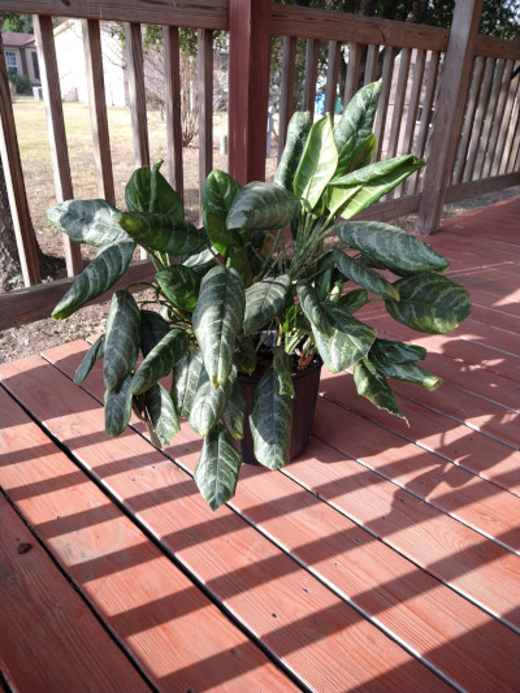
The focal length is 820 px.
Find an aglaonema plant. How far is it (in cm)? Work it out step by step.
Position in the image: (259, 294)
Edge pixels: (76, 380), (419, 165)
Size in the image = √((419 - 76)² + (380 - 165)²) = 405 px
True size ≈ 94.4 cm
Distance = focal length · true size / size in the image = 820 · 94.4 / 405 = 191.1 cm
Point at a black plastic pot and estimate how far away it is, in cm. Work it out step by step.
Position in the image: (299, 410)
Edge pixels: (242, 457), (321, 364)
Size in the image = √((321 - 242)² + (457 - 364)²) = 122 px
True size ≈ 31.6 cm
Distance = focal length · true size / size in the image = 820 · 31.6 / 122 = 212.4 cm
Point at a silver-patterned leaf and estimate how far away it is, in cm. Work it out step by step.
Position in the image: (219, 320)
Edge pixels: (215, 386), (222, 265)
Size in the image = √((222 - 215)² + (386 - 265)²) = 121 px
True size ≈ 25.4 cm
Distance = focal length · true size / size in the image = 820 · 25.4 / 121 = 172.1 cm
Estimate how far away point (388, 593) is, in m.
1.816
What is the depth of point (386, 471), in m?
2.168
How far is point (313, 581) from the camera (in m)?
1.838
